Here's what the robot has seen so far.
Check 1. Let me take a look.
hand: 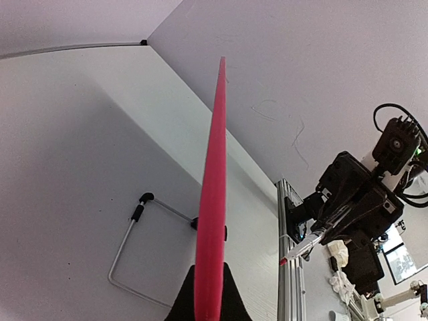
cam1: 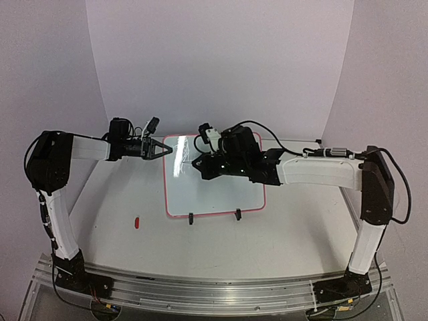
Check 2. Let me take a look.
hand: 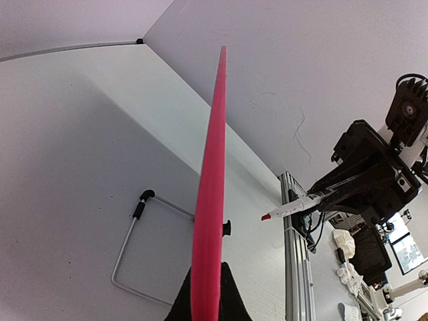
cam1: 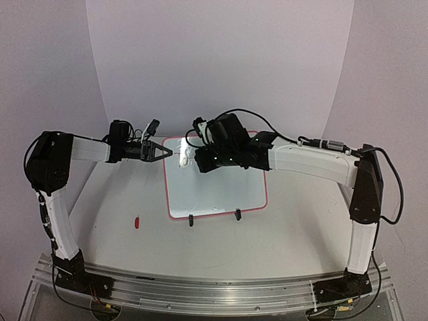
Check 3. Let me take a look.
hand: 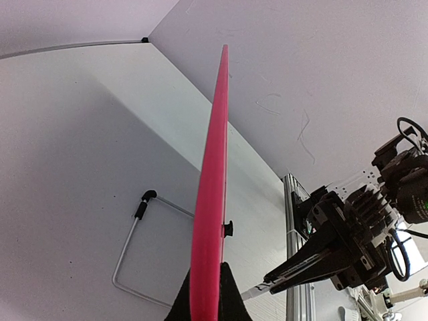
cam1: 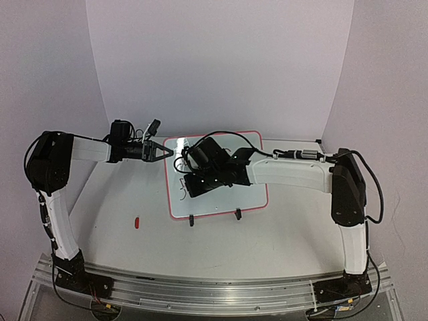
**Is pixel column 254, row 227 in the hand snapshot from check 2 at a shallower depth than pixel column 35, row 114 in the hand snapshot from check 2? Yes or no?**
no

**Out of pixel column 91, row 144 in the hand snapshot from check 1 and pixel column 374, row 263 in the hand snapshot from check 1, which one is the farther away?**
pixel column 374, row 263 in the hand snapshot from check 1

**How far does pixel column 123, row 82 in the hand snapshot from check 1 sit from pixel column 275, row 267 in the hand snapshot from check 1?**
570 mm

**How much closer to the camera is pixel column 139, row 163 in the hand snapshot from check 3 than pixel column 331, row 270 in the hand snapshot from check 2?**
317 mm

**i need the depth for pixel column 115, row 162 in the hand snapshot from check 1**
333 mm

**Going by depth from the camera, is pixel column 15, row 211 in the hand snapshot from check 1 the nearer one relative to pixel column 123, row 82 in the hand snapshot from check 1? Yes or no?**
yes

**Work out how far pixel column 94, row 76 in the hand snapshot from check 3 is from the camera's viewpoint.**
396 mm

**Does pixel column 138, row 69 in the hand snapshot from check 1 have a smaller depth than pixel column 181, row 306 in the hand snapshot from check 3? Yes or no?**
no

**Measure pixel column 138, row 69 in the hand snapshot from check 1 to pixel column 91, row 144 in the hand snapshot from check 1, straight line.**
325 mm

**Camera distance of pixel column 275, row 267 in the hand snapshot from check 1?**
501 mm

